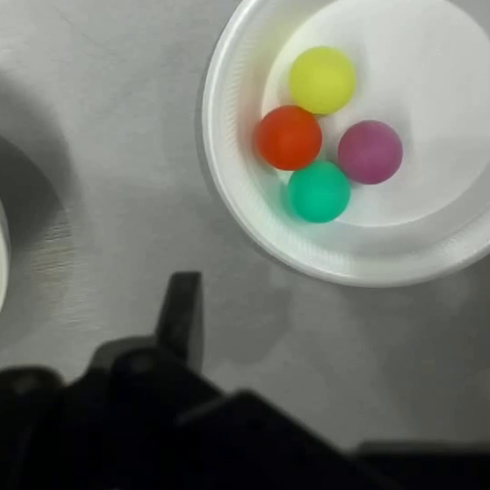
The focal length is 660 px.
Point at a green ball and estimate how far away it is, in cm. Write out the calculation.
Position in the image: (317, 192)
Endpoints: (288, 211), (345, 178)
Span in the image = √((345 - 288)² + (211 - 178)²) = 66 px
Actual span ≈ 4.0 cm
Depth = focal length × actual span / span in the image = 660 × 4.0 / 66 = 40.0 cm
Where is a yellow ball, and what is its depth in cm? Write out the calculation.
Position in the image: (321, 80)
Endpoints: (287, 81), (356, 81)
Span in the image = 356 - 287 = 69 px
Actual span ≈ 4.0 cm
Depth = focal length × actual span / span in the image = 660 × 4.0 / 69 = 38.3 cm
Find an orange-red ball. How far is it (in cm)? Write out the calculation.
Position in the image: (288, 138)
Endpoints: (265, 162), (312, 115)
Span in the image = √((312 - 265)² + (162 - 115)²) = 66 px
Actual span ≈ 3.9 cm
Depth = focal length × actual span / span in the image = 660 × 3.9 / 66 = 39.0 cm
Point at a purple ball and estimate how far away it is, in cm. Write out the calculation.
Position in the image: (371, 153)
Endpoints: (337, 152), (403, 152)
Span in the image = 403 - 337 = 66 px
Actual span ≈ 3.8 cm
Depth = focal length × actual span / span in the image = 660 × 3.8 / 66 = 38.0 cm
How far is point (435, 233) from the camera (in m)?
0.435
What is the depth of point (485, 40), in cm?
39.6
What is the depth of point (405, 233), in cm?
43.9
